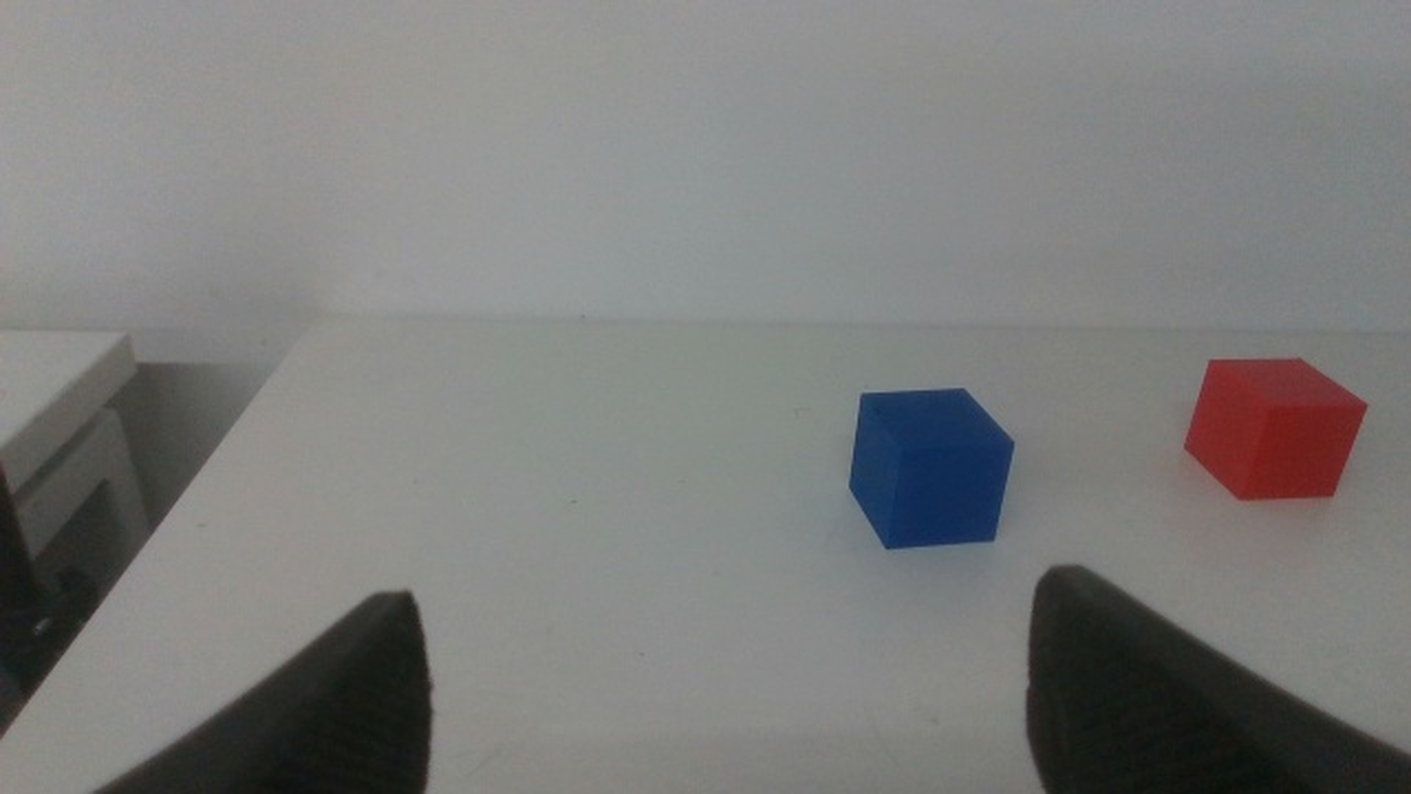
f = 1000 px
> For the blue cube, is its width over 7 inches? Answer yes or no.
No
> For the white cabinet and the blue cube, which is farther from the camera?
The white cabinet
